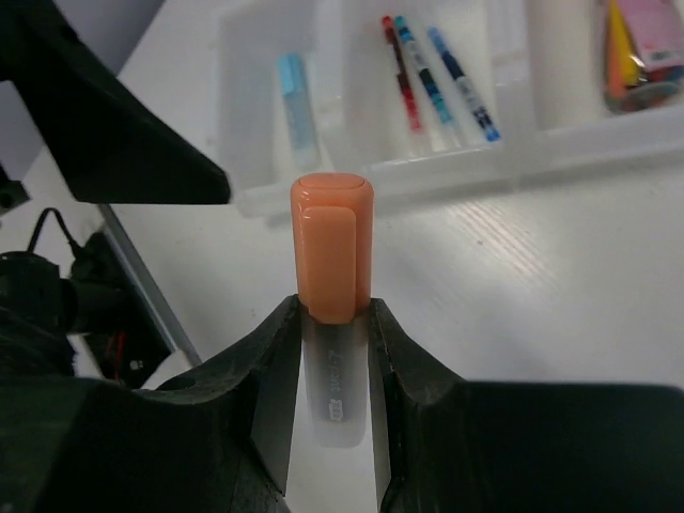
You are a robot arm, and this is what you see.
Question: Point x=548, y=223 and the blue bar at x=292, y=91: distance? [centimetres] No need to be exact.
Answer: A straight line from point x=548, y=223 to the blue bar at x=292, y=91 would be 25 centimeters long.

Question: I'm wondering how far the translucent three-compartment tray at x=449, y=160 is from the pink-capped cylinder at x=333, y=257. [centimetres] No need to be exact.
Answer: The distance from the pink-capped cylinder at x=333, y=257 to the translucent three-compartment tray at x=449, y=160 is 20 centimeters.

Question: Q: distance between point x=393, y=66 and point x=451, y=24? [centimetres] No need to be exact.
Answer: The straight-line distance between point x=393, y=66 and point x=451, y=24 is 6 centimeters.

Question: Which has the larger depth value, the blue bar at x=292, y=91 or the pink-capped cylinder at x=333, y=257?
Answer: In terms of distance to the camera, between the blue bar at x=292, y=91 and the pink-capped cylinder at x=333, y=257 the larger belongs to the blue bar.

